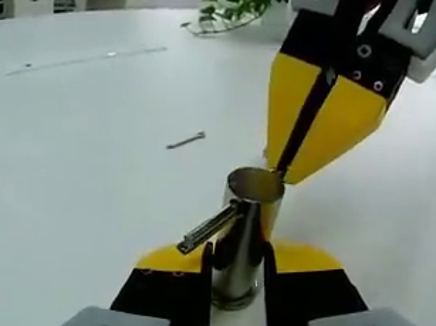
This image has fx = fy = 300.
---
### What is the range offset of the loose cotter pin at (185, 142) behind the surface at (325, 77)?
approx. 5.3 in

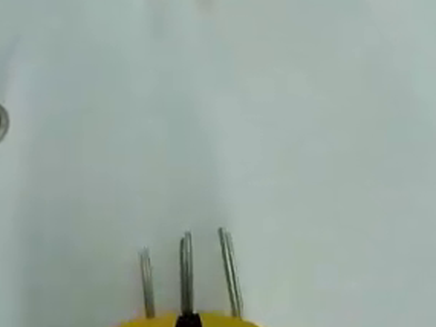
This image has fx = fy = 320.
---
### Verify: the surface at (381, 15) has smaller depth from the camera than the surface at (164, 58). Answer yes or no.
no

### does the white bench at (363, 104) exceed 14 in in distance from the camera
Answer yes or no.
no

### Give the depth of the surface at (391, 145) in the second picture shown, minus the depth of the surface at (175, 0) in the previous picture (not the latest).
-119.8 in

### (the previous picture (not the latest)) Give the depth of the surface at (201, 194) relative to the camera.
approx. 7.4 in

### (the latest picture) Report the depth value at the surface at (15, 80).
approx. 5.8 in

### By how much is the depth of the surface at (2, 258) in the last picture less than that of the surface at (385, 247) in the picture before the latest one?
1.9 in

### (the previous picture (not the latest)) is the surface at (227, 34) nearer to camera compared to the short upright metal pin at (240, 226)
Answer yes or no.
no

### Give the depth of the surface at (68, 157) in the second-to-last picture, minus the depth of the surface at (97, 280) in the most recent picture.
3.1 in

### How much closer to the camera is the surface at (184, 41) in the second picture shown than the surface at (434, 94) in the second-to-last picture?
14.8 in

